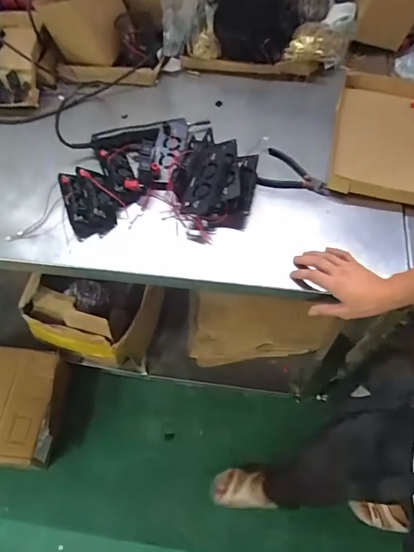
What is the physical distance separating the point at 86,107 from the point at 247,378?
0.985 m

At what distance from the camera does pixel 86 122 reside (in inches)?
37.26

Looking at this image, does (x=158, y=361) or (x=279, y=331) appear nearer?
(x=279, y=331)

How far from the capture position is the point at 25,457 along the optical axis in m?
1.192

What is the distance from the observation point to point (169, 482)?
1.364 metres

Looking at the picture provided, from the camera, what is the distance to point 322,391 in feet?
4.246

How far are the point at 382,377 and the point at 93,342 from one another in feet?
2.912

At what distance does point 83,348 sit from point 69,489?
447 mm

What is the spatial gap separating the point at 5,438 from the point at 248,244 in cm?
93.6

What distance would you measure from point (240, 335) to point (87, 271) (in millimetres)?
742

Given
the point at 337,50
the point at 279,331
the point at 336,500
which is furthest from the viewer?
the point at 279,331

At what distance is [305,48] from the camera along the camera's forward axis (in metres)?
0.928

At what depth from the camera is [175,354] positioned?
5.018ft

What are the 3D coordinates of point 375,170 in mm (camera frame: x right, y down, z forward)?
(387, -243, 957)

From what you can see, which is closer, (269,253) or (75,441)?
(269,253)

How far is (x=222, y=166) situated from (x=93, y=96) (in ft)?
1.249

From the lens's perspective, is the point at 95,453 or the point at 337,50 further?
the point at 95,453

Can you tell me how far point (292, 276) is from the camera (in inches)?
27.83

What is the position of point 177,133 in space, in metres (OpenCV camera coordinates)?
(-0.061, -0.297, 0.867)

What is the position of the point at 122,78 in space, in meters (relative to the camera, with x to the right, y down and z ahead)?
(-0.192, -0.447, 0.939)

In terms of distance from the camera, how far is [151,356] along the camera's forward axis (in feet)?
5.114

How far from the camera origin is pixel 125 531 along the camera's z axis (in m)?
1.255

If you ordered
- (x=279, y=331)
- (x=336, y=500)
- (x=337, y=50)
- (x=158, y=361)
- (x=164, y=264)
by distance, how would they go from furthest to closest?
(x=158, y=361), (x=279, y=331), (x=336, y=500), (x=337, y=50), (x=164, y=264)
